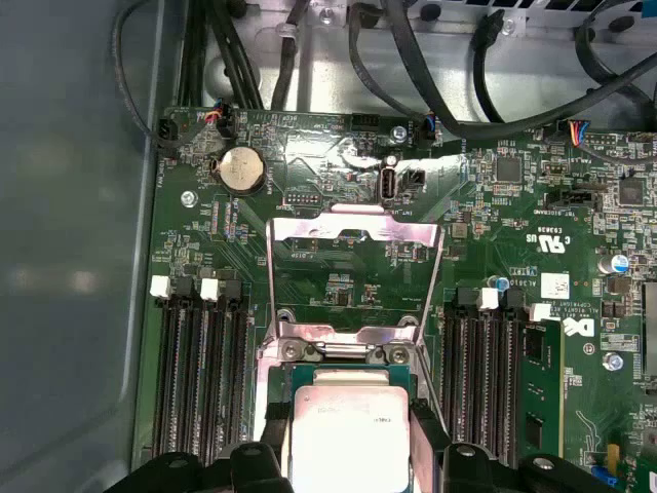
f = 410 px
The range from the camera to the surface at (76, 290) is 13.8 centimetres.
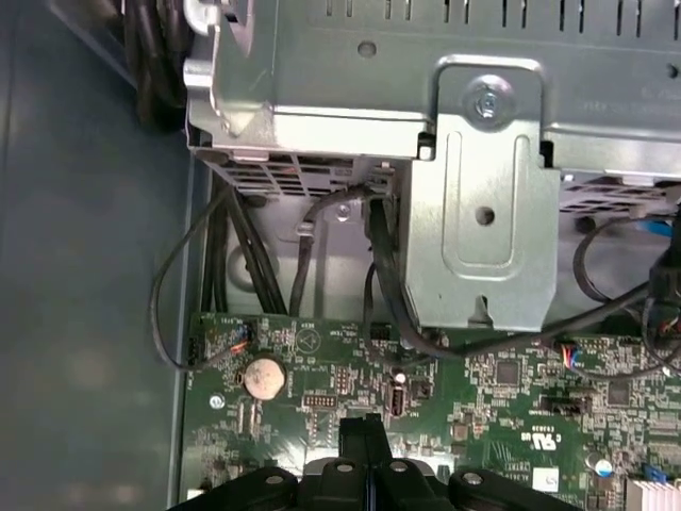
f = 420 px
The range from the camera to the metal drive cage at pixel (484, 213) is 13.5 centimetres.
